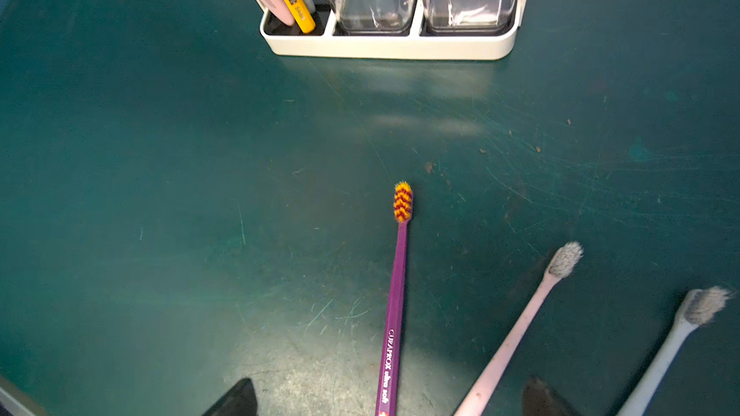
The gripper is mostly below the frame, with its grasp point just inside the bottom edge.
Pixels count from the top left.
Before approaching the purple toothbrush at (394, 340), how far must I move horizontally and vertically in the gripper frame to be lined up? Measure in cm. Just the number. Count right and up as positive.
(0.6, -6.6)
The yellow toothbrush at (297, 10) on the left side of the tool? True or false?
true
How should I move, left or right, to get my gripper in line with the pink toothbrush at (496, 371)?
right
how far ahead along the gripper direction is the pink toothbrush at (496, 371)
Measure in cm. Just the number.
6.9
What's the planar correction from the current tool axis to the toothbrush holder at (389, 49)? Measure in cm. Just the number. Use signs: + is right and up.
(0.3, 10.8)
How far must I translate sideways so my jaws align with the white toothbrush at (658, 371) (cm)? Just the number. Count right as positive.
16.2
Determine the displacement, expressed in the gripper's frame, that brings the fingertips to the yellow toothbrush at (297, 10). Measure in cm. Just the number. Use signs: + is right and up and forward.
(-7.7, 13.6, 24.3)
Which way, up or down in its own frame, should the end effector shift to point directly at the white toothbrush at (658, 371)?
down
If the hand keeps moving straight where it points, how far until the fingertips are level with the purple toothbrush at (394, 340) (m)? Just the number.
0.088
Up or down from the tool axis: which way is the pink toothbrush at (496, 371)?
down
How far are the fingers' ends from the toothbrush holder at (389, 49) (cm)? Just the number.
25.5
